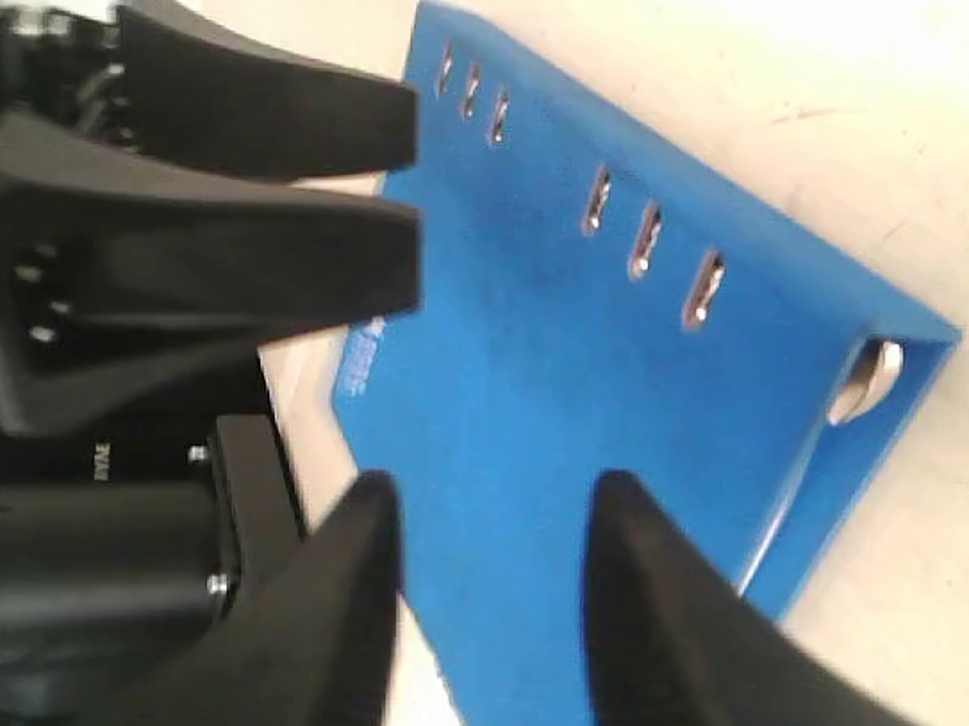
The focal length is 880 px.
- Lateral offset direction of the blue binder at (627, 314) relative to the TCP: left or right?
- Right.
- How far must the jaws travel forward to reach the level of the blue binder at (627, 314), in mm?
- 59mm.
